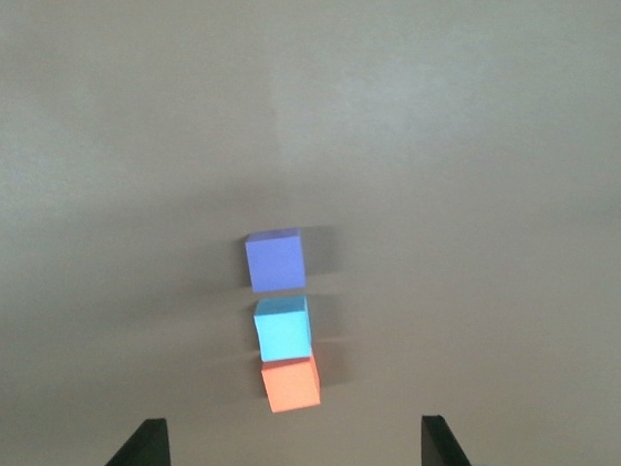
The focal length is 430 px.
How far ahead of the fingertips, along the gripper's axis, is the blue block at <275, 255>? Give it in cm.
That'd be 32.6 cm.

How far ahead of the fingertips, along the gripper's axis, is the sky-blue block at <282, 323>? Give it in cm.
That'd be 34.0 cm.

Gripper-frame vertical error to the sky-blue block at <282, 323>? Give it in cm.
It's 4.6 cm down.

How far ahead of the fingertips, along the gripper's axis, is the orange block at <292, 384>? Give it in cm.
That'd be 35.4 cm.

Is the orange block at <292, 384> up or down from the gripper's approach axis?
The gripper should go down.

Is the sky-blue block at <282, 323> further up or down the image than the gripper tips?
The sky-blue block at <282, 323> is further up in the image.

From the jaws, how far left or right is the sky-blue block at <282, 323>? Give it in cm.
About 3.4 cm left.

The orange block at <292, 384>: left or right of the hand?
Left for the orange block at <292, 384>.

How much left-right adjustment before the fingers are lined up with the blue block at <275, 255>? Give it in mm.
My estimate is 41 mm left.

